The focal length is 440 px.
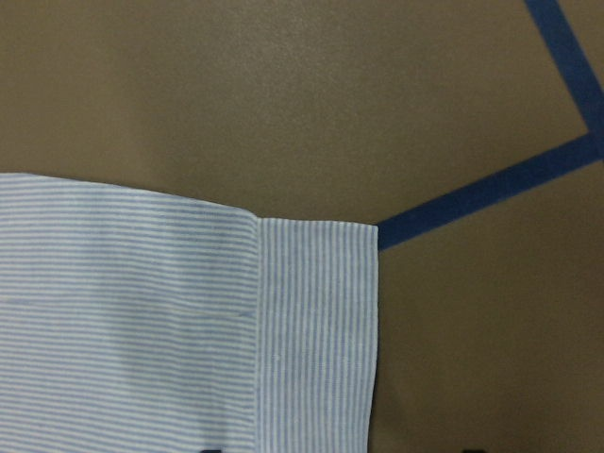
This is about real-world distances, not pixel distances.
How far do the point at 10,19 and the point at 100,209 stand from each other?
99 millimetres

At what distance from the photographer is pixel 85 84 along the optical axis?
0.185 metres

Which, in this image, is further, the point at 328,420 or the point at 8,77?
the point at 8,77

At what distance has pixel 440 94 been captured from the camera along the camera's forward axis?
161mm

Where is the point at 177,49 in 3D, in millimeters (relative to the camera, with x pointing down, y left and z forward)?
(-72, 51, 179)

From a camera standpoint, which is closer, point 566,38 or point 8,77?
point 566,38

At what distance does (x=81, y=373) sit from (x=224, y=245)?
78 millimetres

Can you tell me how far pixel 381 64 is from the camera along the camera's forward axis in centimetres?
16.5

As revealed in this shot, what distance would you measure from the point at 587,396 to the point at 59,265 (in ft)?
0.667

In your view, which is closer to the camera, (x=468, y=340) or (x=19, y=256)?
(x=468, y=340)

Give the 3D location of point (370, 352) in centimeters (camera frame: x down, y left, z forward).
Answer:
(4.6, -2.4, 15.8)

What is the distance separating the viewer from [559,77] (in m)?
0.155

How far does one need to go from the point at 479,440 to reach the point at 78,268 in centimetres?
16.5

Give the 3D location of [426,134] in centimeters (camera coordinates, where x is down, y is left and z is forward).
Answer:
(-3.3, -4.5, 16.1)

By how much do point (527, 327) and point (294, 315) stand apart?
0.268 ft

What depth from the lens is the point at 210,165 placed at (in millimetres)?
174

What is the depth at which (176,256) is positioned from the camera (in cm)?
16.9

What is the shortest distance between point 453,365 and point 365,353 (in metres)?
0.031

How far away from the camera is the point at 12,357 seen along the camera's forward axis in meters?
0.182

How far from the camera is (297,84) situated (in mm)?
170

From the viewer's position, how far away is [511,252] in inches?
6.07
